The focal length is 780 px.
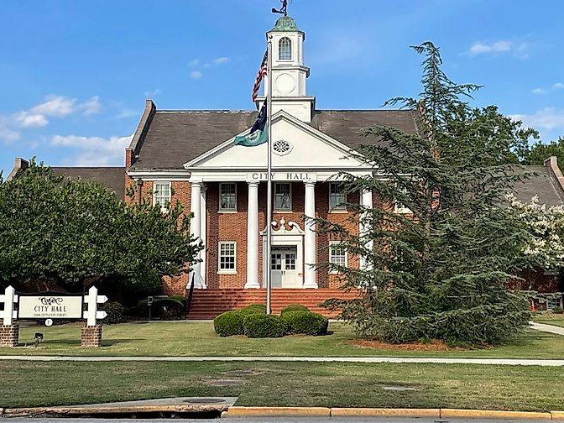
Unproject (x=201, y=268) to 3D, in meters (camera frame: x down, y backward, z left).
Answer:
(2.99, -41.38, 4.27)

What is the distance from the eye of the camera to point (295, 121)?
1618 inches

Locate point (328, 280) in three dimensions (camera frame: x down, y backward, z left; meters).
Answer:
(3.82, -43.16, -2.57)

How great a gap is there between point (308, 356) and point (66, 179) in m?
31.1

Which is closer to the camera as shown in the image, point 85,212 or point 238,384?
point 238,384

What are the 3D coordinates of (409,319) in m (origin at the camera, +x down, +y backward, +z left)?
(2.91, -21.11, -3.43)

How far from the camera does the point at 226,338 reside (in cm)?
2397

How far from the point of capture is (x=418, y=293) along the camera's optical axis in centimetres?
2146

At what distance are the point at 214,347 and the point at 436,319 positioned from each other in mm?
6004

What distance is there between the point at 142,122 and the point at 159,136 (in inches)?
51.7

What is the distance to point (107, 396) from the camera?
12.5 m

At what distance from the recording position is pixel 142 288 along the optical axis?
130 feet

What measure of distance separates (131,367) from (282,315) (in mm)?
9163

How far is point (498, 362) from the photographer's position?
58.3ft

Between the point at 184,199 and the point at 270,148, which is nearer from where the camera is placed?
the point at 270,148

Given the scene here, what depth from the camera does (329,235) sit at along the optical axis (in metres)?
43.1

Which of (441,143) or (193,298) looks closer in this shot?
(441,143)

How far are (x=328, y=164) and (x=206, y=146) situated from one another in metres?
8.56

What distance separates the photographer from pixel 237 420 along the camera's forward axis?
11034mm

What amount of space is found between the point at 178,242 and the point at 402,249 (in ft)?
47.1

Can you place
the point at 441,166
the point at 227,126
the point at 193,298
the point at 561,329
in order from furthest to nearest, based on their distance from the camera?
the point at 227,126 → the point at 193,298 → the point at 561,329 → the point at 441,166

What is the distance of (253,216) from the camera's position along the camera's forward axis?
4159 cm

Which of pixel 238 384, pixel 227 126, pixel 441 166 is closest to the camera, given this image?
pixel 238 384
